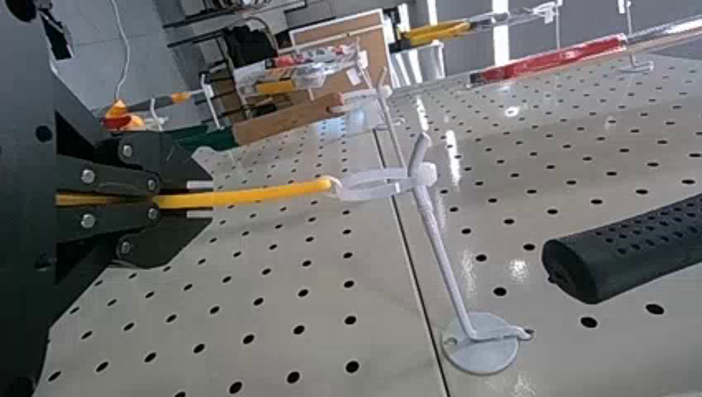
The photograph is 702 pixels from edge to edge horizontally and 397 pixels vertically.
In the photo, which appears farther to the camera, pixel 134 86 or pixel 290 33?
pixel 290 33

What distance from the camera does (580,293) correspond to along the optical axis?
4.42 inches

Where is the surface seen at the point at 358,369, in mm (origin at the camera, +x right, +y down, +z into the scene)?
(1, 81, 167)

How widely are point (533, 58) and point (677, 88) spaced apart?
22.4 cm

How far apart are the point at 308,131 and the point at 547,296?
420 millimetres

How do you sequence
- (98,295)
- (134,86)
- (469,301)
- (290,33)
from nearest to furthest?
(469,301)
(98,295)
(134,86)
(290,33)

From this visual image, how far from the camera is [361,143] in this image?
17.15 inches

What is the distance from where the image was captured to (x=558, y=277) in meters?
0.121

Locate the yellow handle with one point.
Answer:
(260, 196)

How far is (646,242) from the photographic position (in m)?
0.111

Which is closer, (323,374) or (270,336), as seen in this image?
(323,374)

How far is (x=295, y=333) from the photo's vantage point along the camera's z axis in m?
0.197

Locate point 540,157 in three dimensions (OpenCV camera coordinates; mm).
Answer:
(154, -33, 300)

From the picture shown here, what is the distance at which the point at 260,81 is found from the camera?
0.415 meters

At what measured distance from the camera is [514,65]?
10.05 inches

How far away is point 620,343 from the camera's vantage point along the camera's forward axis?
14.8 centimetres

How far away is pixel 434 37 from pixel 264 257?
511 mm

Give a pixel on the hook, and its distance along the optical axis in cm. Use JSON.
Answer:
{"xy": [444, 273], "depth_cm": 14.8}
